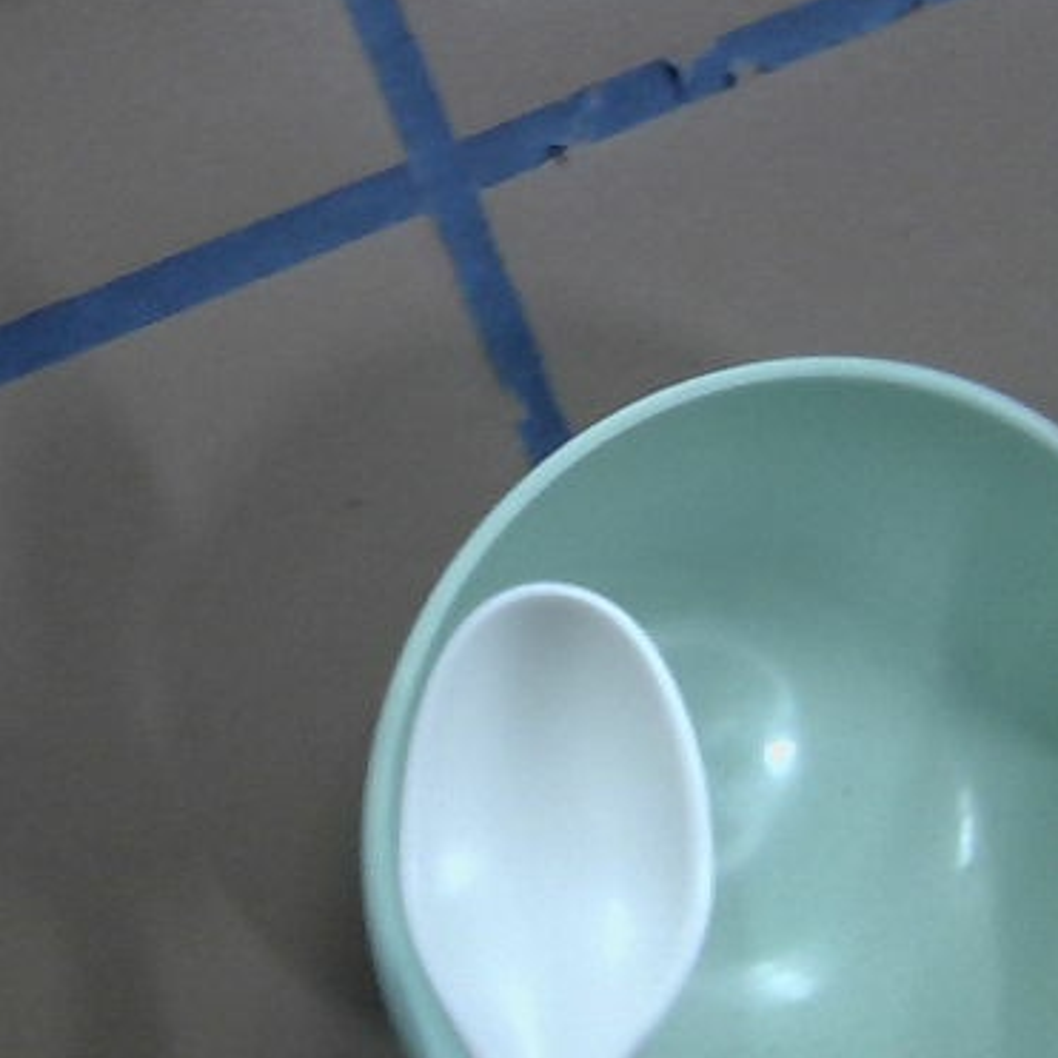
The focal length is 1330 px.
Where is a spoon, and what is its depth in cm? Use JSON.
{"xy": [557, 839], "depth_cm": 16.2}
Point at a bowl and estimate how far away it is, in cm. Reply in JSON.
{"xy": [939, 645], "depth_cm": 23.8}
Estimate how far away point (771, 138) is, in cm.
25.2
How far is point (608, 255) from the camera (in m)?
0.249
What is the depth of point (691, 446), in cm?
21.1
